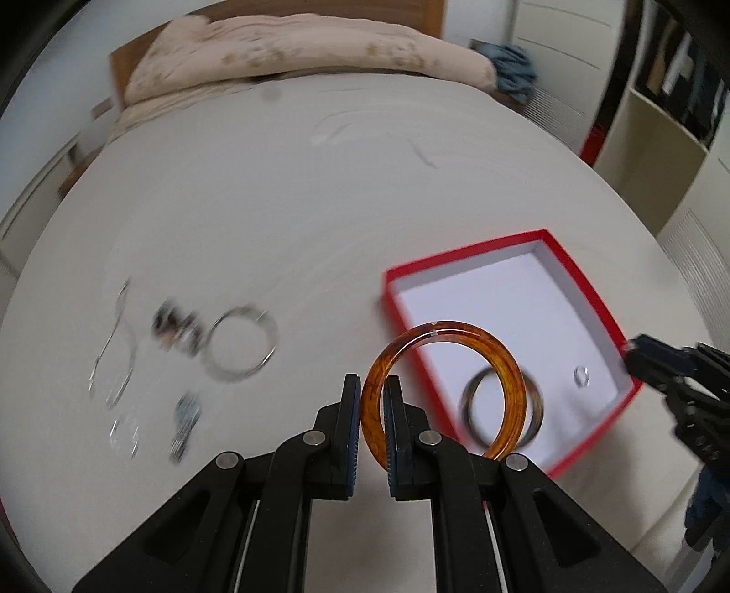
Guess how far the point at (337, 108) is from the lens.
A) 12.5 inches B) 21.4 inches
B) 21.4 inches
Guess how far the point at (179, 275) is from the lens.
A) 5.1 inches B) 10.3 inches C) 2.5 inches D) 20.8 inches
B) 10.3 inches
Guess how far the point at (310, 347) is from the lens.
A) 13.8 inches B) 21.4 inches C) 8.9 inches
C) 8.9 inches
